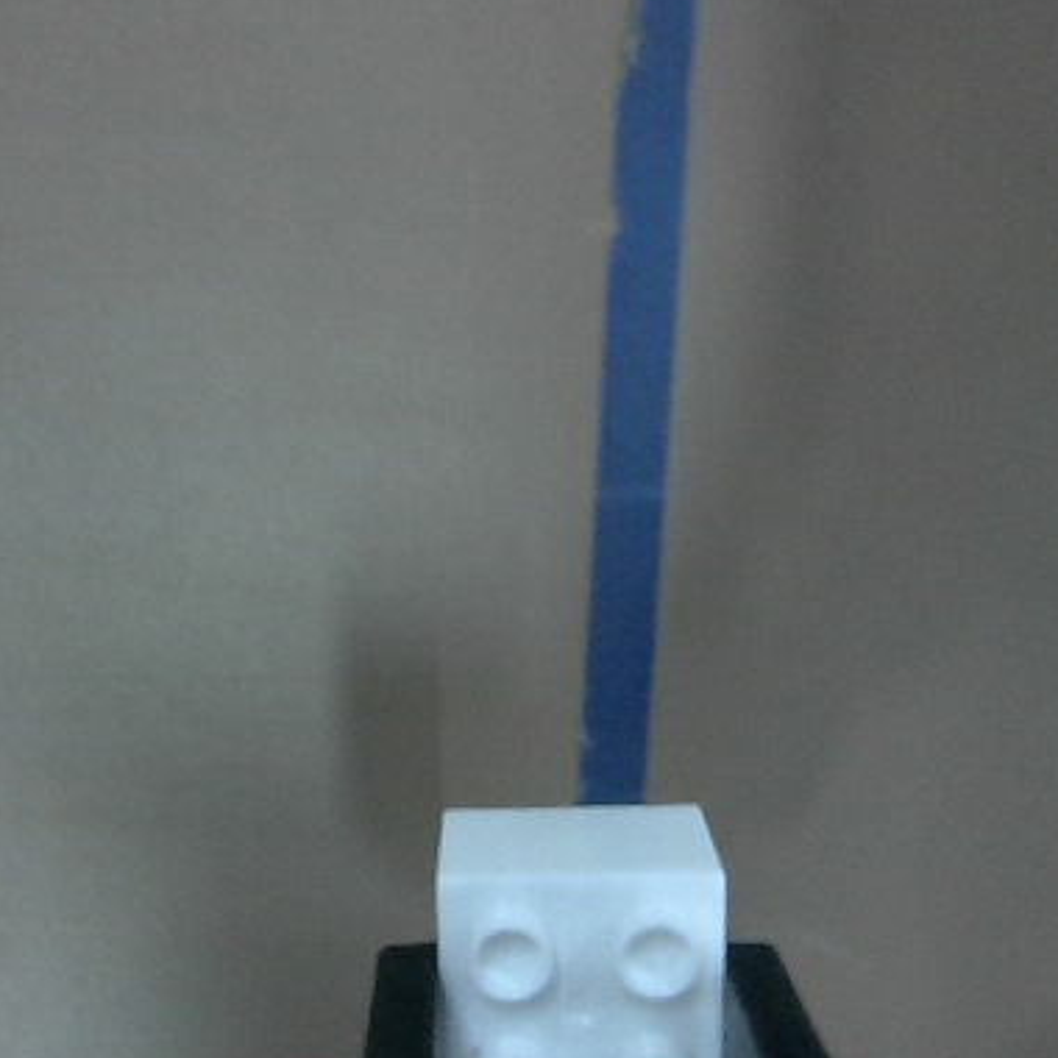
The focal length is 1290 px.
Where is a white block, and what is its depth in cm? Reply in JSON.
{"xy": [583, 917], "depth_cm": 13.9}
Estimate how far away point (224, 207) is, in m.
0.175
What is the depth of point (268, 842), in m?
0.191
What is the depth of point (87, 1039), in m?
0.197
